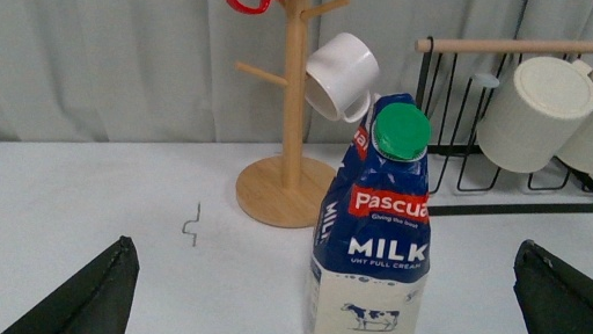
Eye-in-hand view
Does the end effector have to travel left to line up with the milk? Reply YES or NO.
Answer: NO
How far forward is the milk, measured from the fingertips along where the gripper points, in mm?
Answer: 124 mm
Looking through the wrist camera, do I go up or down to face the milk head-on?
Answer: Down
